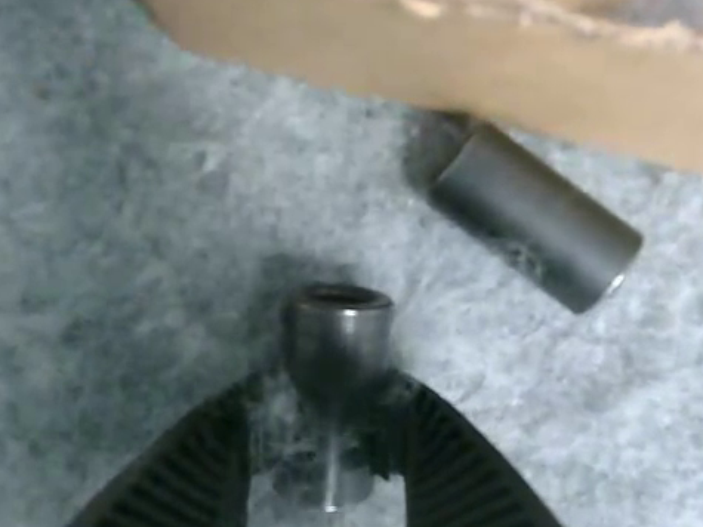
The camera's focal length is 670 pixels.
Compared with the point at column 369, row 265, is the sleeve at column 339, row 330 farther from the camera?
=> No
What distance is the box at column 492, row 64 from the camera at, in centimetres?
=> 9.9 cm from the camera.
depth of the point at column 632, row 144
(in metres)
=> Looks like 0.117 m.
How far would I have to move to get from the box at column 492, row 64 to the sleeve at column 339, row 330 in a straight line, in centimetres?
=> 4.6 cm
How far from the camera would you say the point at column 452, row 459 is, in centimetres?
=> The point at column 452, row 459 sits about 10.0 cm away.
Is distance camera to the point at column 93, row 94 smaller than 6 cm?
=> No
